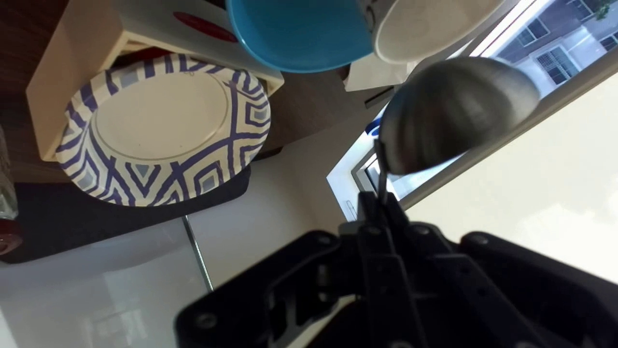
<question>is the small silver metal ladle thinner than 8 centimeters across
Answer yes or no.</question>
<answer>yes</answer>
<question>Measure how far the round white paper bowl seen at column 241, row 144 and the small silver metal ladle seen at column 459, row 115 are from each other. Give it in cm. A rough figure will do. Use a full sentence.</question>
<answer>The real-world distance between the round white paper bowl seen at column 241, row 144 and the small silver metal ladle is approximately 21 centimeters.</answer>
<question>Which is nearer in depth, the small silver metal ladle or the round white paper bowl seen at column 241, row 144? Use a full sentence.</question>
<answer>Of the small silver metal ladle and the round white paper bowl seen at column 241, row 144, the camera is closer to the small silver metal ladle.</answer>
